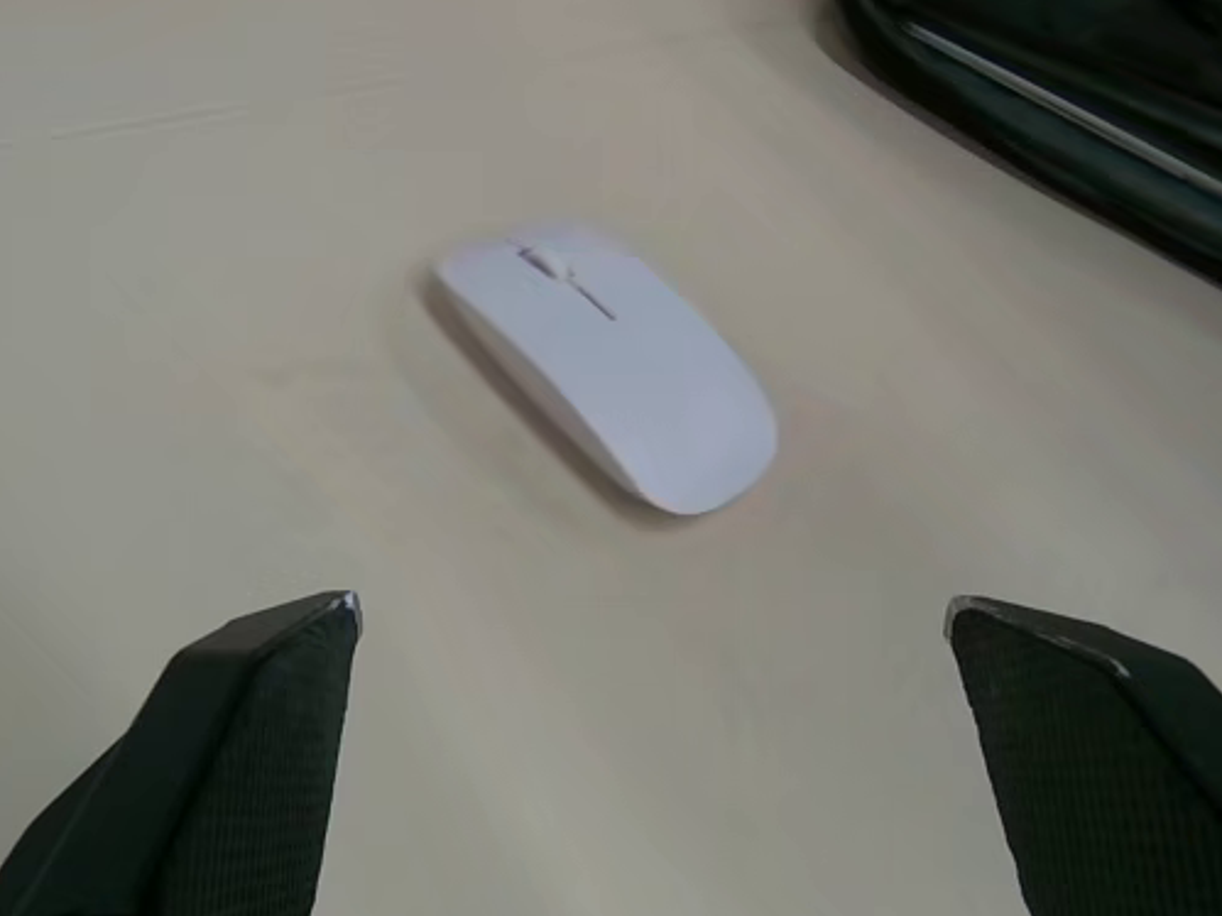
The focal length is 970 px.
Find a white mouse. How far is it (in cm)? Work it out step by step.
Location: (613, 353)
Endpoints: (499, 240), (746, 488)
Span in the image = √((746 - 499)² + (488 - 240)²) = 350 px
True span ≈ 10.8 cm
Distance from the camera = focal length · true span / span in the image = 970 · 10.8 / 350 = 29.9 cm
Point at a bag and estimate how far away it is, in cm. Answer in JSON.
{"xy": [1162, 79], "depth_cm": 39.4}
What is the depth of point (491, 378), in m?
0.29
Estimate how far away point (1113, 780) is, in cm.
7.3
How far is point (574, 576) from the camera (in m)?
0.25
